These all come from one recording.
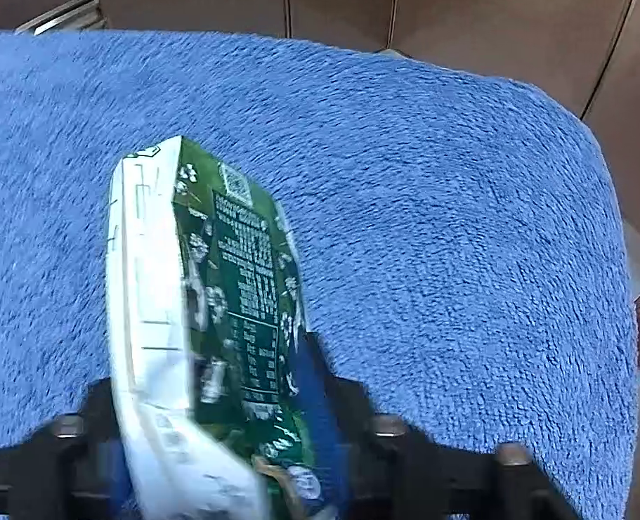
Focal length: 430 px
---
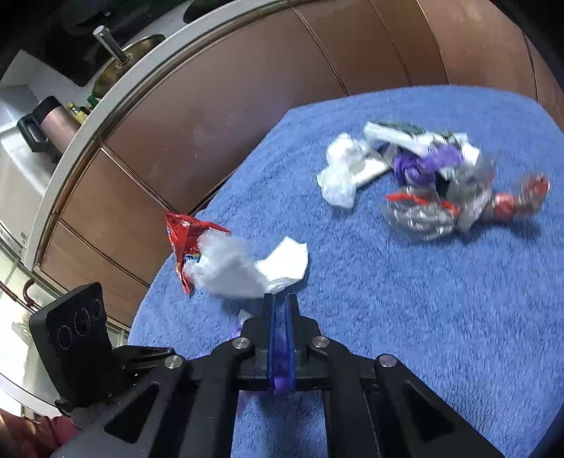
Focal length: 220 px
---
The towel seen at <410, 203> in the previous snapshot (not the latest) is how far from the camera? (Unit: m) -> 0.167 m
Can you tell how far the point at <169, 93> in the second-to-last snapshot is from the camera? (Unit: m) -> 0.194 m
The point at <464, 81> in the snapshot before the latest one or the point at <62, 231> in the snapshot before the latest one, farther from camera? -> The point at <464, 81> in the snapshot before the latest one
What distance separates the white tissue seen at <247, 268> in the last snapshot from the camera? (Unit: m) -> 0.146 m
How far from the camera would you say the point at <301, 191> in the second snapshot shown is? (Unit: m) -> 0.247 m
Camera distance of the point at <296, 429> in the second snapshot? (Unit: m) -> 0.103 m
